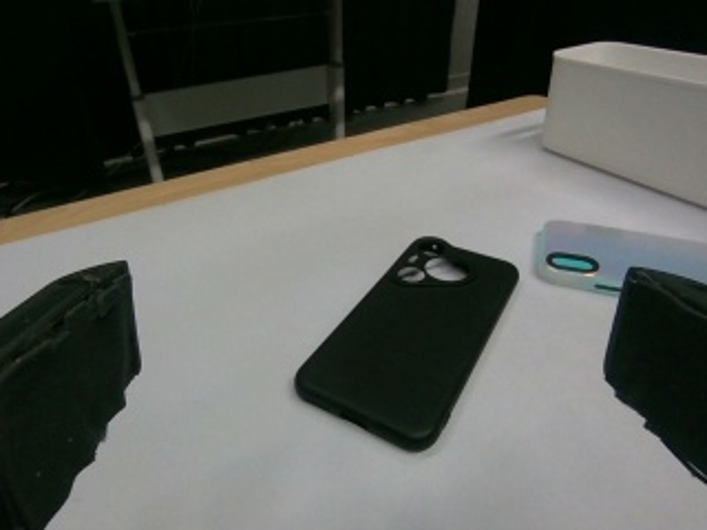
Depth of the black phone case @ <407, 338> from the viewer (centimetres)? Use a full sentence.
From where the picture was taken, the black phone case @ <407, 338> is about 26.5 cm away.

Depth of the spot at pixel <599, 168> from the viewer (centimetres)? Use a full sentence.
From where the picture was taken, the spot at pixel <599, 168> is about 47.0 cm away.

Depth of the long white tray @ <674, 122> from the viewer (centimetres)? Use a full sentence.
From where the picture was taken, the long white tray @ <674, 122> is about 39.9 cm away.

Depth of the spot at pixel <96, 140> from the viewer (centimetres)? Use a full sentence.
From where the picture was taken, the spot at pixel <96, 140> is about 150.9 cm away.

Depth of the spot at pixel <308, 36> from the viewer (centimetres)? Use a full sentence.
From where the picture was taken, the spot at pixel <308, 36> is about 209.1 cm away.

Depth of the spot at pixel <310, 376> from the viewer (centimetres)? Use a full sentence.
From where the picture was taken, the spot at pixel <310, 376> is about 24.0 cm away.

